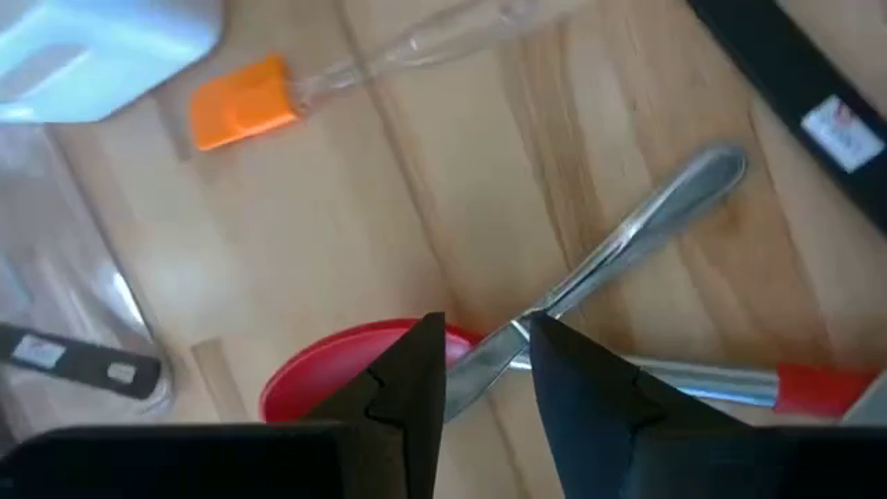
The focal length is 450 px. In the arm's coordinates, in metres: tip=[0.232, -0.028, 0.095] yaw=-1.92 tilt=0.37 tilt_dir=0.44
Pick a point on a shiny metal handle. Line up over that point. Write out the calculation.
Shiny metal handle: at (703, 182)
Where the gripper would land: (529, 277)
Error right in the image ≈ 0.068 m
Error up in the image ≈ 0.041 m
Image right, in the arm's axes = (cos(yaw), sin(yaw)) = (cos(-1.92), sin(-1.92)) = (-0.342, -0.940)
Image up, in the arm's axes = (-sin(yaw), cos(yaw)) = (0.940, -0.342)
Move = error right * image right + error up * image up = 0.068 * (-0.342, -0.940) + 0.041 * (0.940, -0.342) = (0.015, -0.078) m
Goal = tip + move = (0.232, -0.028) + (0.015, -0.078) = (0.247, -0.106) m
Distance to move = sqrt(0.015^2 + (-0.078)^2) = 0.079 m
Lined up before the move (within 0.02 m)? 0.079 >= 0.02, so no
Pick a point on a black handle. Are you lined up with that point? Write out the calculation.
Black handle: at (106, 368)
Where the gripper would land: (529, 277)
Error right in the image ≈ -0.239 m
Error up in the image ≈ -0.058 m
Image right, in the arm's axes = (cos(yaw), sin(yaw)) = (cos(-1.92), sin(-1.92)) = (-0.342, -0.940)
Image up, in the arm's axes = (-sin(yaw), cos(yaw)) = (0.940, -0.342)
Move = error right * image right + error up * image up = -0.239 * (-0.342, -0.940) + (-0.058) * (0.940, -0.342) = (0.027, 0.244) m
Goal = tip + move = (0.232, -0.028) + (0.027, 0.244) = (0.259, 0.216) m
Distance to move = sqrt(0.027^2 + 0.244^2) = 0.245 m
Lined up (within 0.02 m)? 0.245 >= 0.02, so no
